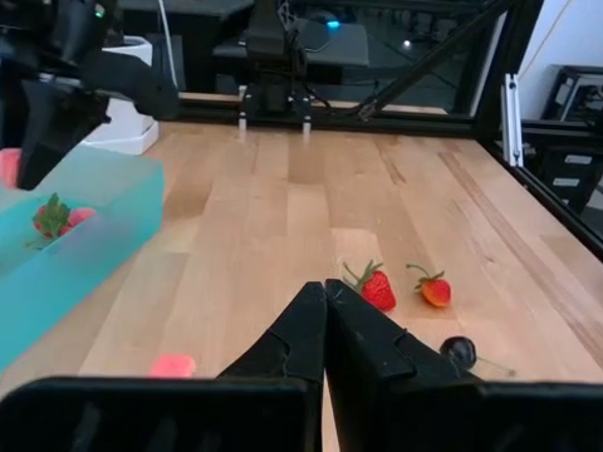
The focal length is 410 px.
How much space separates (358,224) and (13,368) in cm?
34.1

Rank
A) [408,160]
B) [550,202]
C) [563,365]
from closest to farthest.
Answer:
[563,365]
[550,202]
[408,160]

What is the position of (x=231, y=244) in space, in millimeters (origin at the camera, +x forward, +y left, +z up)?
(409, 71, -18)

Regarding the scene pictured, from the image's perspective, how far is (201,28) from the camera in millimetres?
942

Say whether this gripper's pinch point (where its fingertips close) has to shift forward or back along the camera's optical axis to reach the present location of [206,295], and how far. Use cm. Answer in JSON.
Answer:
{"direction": "forward", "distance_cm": 23.4}

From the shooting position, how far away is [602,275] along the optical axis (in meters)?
0.417

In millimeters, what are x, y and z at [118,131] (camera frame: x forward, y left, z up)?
(542, 249, 129)

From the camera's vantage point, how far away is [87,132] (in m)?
0.299

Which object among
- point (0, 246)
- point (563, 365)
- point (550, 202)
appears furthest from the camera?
point (550, 202)

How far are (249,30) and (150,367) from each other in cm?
51.7

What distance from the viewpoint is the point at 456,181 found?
1.902ft

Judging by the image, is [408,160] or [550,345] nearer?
[550,345]

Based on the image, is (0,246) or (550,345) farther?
(0,246)

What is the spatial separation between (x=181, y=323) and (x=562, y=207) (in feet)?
1.625

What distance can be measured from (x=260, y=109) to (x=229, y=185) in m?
0.237

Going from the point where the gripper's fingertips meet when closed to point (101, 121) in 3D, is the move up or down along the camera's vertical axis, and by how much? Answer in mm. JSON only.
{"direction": "up", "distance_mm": 100}

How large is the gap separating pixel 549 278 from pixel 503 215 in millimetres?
121

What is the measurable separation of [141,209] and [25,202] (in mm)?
170

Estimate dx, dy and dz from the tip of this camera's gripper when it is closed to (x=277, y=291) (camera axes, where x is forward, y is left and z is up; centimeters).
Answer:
(24.5, 2.8, -3.7)

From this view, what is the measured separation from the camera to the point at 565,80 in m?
3.140

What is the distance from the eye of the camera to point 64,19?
0.267m

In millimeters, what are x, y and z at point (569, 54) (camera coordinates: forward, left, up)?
(3075, -1985, 1272)

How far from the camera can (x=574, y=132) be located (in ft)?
2.427

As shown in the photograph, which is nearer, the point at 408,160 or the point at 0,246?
the point at 0,246

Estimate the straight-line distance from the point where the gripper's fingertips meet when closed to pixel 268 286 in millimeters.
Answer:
255

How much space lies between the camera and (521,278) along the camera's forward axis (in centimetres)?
40.1

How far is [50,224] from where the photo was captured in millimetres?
381
